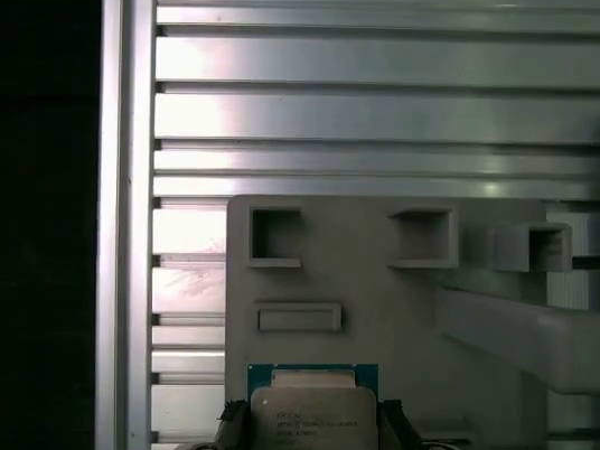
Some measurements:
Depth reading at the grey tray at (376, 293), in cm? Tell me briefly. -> Estimated at 29.8 cm.
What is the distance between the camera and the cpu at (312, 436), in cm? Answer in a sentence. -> Its depth is about 14.5 cm.
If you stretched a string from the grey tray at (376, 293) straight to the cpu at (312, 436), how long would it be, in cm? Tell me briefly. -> roughly 16.2 cm
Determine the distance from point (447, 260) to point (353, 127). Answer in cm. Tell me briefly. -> Around 11.2 cm, point to point.
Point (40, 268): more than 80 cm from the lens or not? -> Yes
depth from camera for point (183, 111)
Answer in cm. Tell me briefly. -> Somewhere near 30.5 cm.
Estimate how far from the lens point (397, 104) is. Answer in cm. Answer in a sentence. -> That's 31.3 cm.
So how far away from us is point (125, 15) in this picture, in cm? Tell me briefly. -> Estimated at 30.7 cm.
